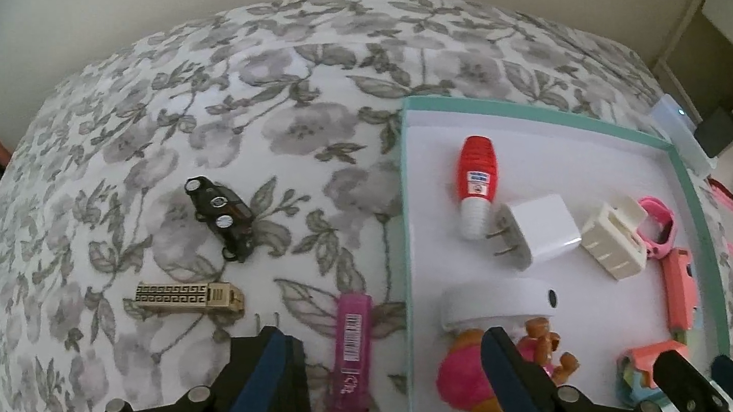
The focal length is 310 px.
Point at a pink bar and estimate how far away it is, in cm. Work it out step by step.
Position in the image: (353, 367)
Endpoints: (334, 362), (369, 362)
Span in the image = 369 - 334 = 35 px
Real span ≈ 1.9 cm
Distance from the camera = focal length × real span / span in the image = 310 × 1.9 / 35 = 16.8 cm
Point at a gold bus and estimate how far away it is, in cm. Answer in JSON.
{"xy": [188, 297], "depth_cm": 16.8}
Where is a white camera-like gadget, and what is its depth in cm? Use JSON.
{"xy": [504, 301], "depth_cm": 13.6}
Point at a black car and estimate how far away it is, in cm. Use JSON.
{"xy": [221, 215], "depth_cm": 17.2}
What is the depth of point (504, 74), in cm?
25.2
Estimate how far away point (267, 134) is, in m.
0.23
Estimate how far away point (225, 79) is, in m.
0.26
